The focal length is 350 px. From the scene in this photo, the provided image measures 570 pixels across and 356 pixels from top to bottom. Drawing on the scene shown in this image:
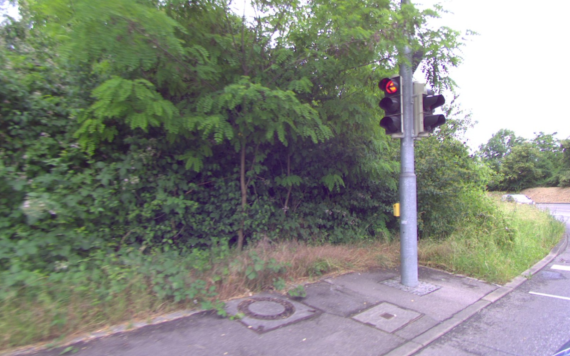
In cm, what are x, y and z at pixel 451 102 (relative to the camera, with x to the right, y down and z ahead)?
(503, -219, 1067)

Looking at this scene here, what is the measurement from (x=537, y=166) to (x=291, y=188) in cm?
5432

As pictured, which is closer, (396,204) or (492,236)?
(396,204)

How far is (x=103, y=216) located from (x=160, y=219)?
1011mm

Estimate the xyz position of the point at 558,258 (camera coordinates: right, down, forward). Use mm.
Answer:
(6043, 1721, 7796)

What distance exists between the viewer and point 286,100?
479 cm

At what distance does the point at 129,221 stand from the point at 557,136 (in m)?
65.6

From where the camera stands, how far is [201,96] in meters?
4.90

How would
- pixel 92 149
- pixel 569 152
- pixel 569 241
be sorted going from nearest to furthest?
pixel 92 149 < pixel 569 241 < pixel 569 152

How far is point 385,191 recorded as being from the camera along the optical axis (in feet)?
25.8

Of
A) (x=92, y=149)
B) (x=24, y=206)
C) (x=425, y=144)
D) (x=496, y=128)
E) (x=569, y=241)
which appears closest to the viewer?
(x=24, y=206)

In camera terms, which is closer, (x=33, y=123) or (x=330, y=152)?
(x=33, y=123)

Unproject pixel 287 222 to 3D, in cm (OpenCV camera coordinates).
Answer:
(4, 78, 628)

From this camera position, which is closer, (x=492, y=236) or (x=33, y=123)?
(x=33, y=123)

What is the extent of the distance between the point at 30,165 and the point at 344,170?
5.11 meters

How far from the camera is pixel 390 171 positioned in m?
6.88

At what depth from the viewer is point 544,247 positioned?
28.0 ft

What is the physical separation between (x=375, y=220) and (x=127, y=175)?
5119mm

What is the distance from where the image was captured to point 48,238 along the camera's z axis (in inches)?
180

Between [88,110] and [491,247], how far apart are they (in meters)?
7.41

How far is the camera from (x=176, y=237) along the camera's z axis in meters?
5.87

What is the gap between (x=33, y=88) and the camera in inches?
203

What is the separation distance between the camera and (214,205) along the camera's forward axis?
19.7 ft
